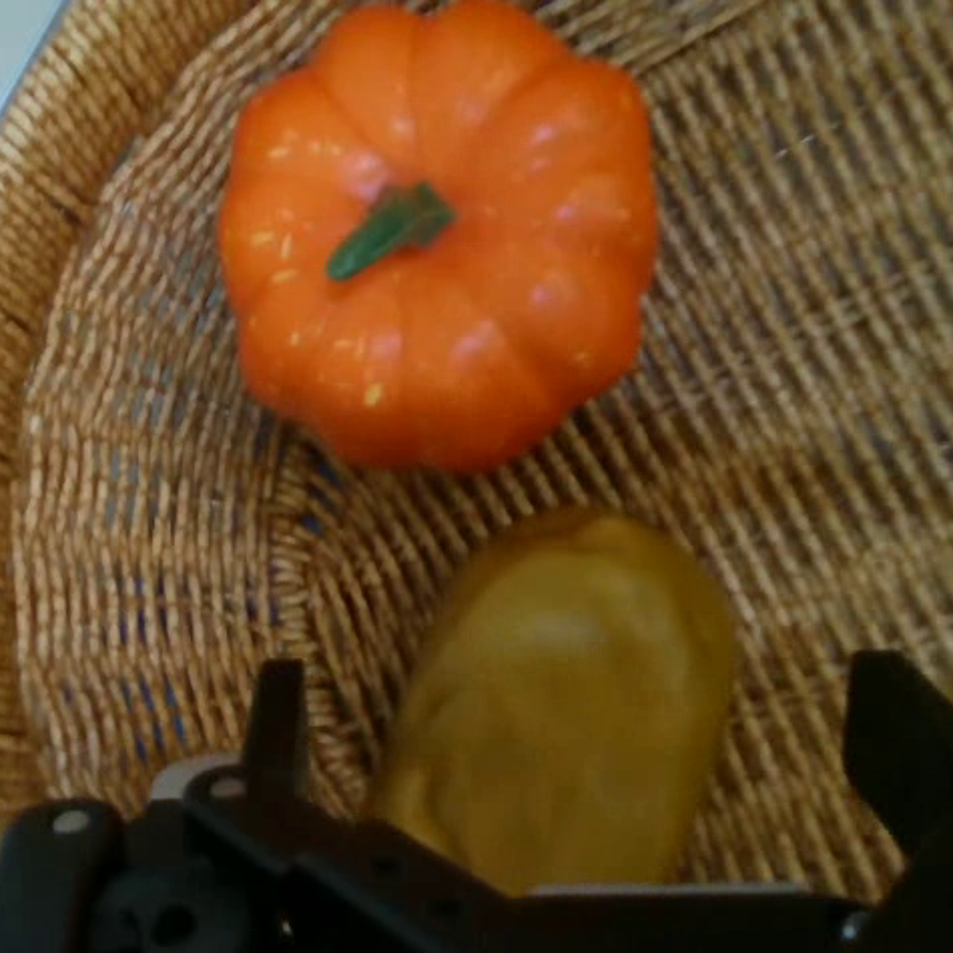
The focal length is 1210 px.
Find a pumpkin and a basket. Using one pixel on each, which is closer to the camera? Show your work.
Pumpkin: at (444, 229), depth ≈ 20.0 cm
Basket: at (5, 502), depth ≈ 22.0 cm
Comparison: 20.0 < 22.0
Closer to the camera: pumpkin
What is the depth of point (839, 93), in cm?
23.4
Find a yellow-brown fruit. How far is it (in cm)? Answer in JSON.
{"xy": [566, 693], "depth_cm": 18.3}
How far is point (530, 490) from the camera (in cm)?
24.3
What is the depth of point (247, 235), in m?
0.209
